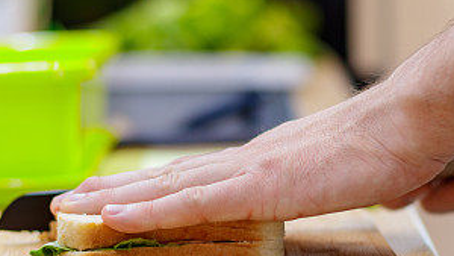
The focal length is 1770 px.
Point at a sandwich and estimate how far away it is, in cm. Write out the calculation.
Pixel: (159, 247)
Opposite edges: (32, 250), (283, 247)
Apparent size = √((283 - 32)² + (250 - 247)²) = 251 px
Physical size ≈ 13.7 cm
Depth = focal length × physical size / apparent size = 1770 × 13.7 / 251 = 96.6 cm
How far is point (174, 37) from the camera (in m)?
2.012
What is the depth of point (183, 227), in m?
0.974
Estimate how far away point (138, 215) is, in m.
0.960
